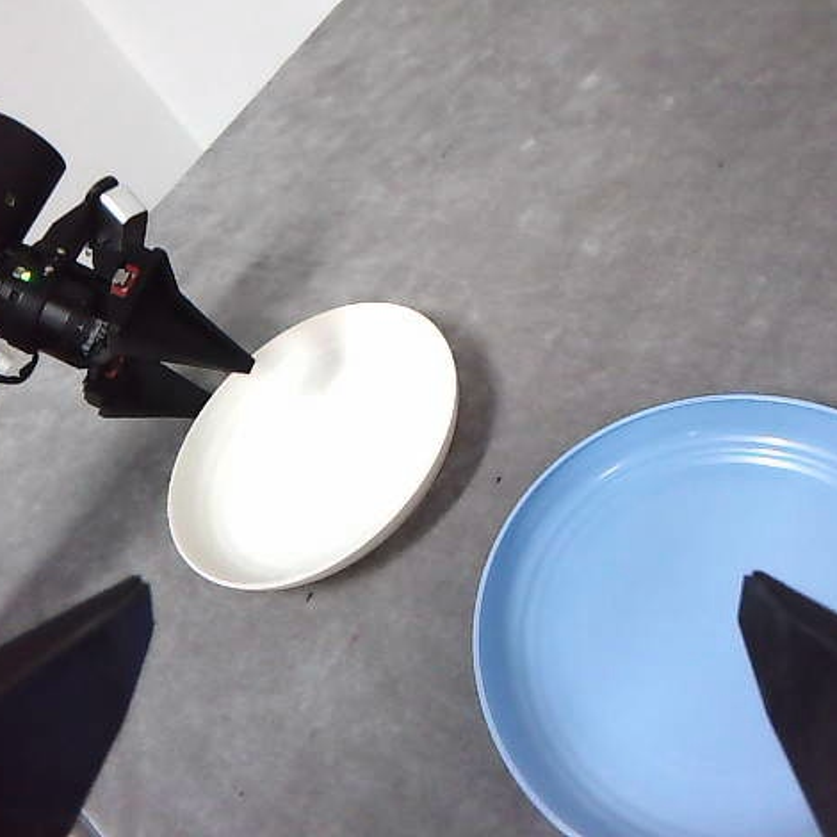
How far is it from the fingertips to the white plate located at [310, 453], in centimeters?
roughly 38.3 centimeters
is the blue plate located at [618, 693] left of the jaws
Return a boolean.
false
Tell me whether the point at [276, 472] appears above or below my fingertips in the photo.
above
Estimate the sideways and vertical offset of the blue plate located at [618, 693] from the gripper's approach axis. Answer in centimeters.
7.0 centimeters to the right, then 15.4 centimeters down
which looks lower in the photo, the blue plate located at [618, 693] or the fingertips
the blue plate located at [618, 693]
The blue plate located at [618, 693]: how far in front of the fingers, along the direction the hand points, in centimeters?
roughly 15.8 centimeters
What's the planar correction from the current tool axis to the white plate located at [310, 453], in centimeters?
8.4 centimeters to the left, then 13.4 centimeters down
